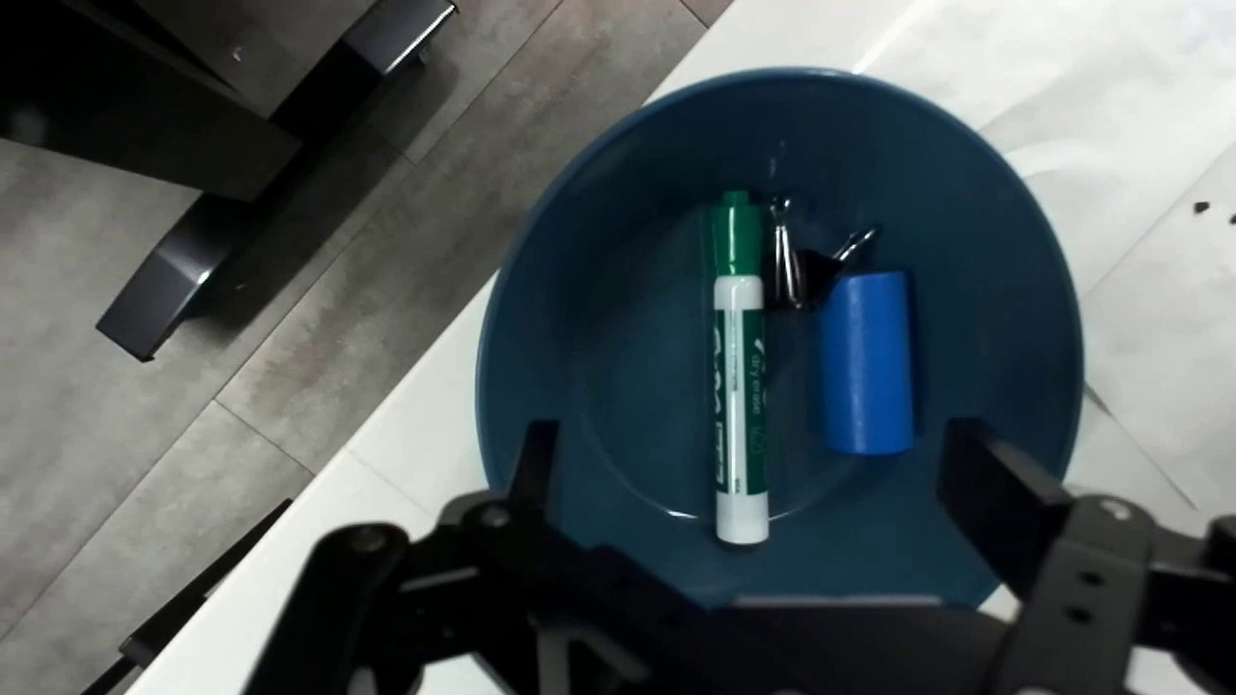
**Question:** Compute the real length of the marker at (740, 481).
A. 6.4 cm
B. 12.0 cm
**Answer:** B. 12.0 cm

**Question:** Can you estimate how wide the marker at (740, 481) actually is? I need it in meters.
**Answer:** 0.017 m

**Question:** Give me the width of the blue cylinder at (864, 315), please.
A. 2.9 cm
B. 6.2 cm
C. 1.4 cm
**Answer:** A. 2.9 cm

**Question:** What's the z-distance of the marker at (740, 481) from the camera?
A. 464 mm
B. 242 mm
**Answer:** B. 242 mm

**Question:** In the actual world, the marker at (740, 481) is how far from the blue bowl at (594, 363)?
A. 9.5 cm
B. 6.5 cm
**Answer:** B. 6.5 cm

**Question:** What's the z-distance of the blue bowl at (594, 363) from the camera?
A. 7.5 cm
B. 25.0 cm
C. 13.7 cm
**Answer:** B. 25.0 cm

